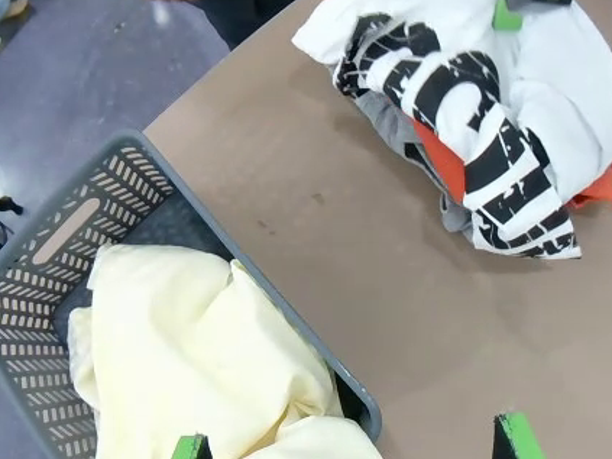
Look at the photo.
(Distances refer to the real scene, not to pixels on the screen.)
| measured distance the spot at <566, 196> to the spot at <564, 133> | 0.046 meters |
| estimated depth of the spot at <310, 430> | 0.318 meters |
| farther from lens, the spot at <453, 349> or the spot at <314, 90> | The spot at <314, 90> |
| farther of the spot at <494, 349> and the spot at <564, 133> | The spot at <494, 349> |
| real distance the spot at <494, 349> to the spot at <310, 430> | 0.207 meters |
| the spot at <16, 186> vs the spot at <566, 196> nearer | The spot at <566, 196> |
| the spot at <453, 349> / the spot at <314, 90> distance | 0.286 meters |
